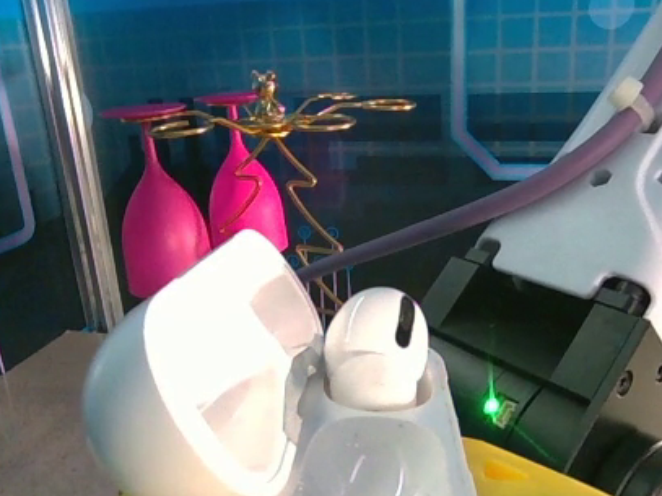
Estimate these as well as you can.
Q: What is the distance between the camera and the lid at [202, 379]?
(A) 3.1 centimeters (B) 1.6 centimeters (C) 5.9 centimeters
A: C
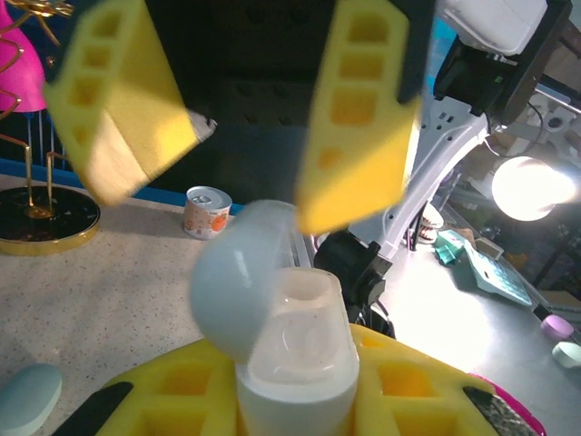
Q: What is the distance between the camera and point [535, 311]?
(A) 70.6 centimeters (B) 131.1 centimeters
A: A
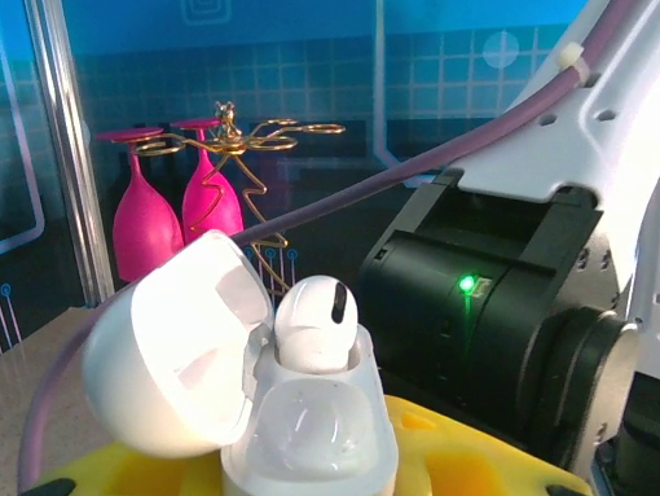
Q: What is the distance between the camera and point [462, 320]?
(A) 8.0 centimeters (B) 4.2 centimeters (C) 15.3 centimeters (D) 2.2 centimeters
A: C
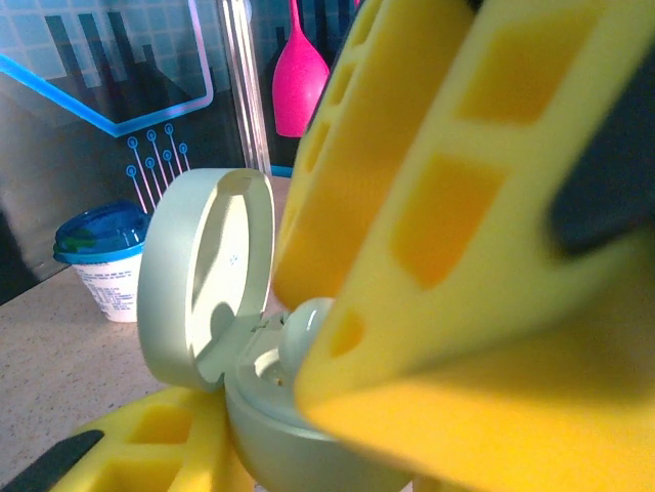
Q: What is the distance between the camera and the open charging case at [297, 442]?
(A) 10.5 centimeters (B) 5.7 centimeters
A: B
